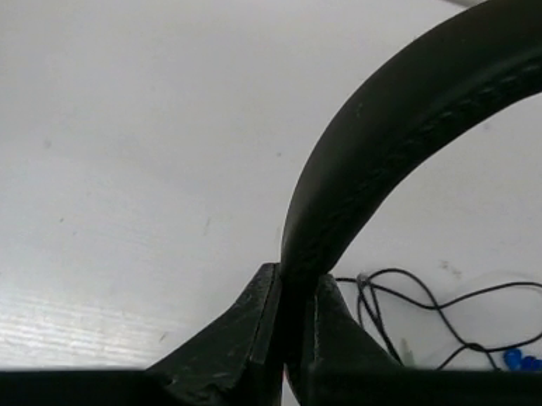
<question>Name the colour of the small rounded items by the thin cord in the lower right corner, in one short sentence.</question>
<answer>They are blue.</answer>
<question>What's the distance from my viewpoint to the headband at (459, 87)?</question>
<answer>about 96 millimetres</answer>
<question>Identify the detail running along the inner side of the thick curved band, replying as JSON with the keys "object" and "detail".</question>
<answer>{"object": "curved band", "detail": "a line of stitching"}</answer>
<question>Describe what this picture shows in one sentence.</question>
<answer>A thick, curved black band rises from between dark gripper fingers over a pale surface, with a thin dark cord and small blue items lying at the lower right.</answer>
